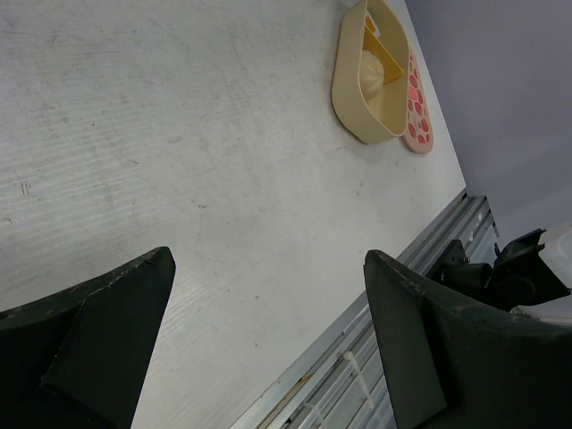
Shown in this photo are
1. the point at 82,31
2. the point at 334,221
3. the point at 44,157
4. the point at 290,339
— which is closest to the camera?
the point at 44,157

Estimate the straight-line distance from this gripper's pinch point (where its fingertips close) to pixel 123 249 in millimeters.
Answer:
121

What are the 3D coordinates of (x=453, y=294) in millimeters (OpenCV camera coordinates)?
(47, 20, 93)

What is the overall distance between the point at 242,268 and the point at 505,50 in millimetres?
599

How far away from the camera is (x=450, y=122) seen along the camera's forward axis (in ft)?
2.235

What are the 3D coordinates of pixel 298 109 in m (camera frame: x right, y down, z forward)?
(0.020, -0.113, 0.365)

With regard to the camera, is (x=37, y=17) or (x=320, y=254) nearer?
(x=37, y=17)

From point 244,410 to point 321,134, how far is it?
27.5 centimetres

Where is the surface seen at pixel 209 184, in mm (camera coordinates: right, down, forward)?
(-55, -26, 277)

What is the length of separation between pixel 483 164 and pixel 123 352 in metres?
0.739

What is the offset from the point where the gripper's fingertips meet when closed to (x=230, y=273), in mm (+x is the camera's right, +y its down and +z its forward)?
(-33, 27, 126)

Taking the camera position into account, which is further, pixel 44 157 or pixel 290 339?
pixel 290 339

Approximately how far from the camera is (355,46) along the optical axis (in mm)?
396

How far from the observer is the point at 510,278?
41.3 cm

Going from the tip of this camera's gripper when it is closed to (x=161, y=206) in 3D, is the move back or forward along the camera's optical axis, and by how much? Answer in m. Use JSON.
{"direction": "forward", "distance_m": 0.097}

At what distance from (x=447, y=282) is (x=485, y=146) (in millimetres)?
326

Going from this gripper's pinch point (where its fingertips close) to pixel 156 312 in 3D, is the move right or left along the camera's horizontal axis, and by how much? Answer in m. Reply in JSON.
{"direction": "left", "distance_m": 0.042}

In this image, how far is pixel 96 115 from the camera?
226 mm

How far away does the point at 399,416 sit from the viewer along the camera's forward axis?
0.351ft

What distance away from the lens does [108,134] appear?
0.754 ft

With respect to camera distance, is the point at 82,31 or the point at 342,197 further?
the point at 342,197

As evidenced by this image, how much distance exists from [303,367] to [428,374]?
0.818ft

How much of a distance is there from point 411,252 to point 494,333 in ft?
1.456

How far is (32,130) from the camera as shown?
201mm

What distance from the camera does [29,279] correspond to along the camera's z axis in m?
0.188

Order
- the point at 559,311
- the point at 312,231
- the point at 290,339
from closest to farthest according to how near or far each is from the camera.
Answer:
the point at 290,339 < the point at 312,231 < the point at 559,311

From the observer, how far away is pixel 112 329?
0.324 ft
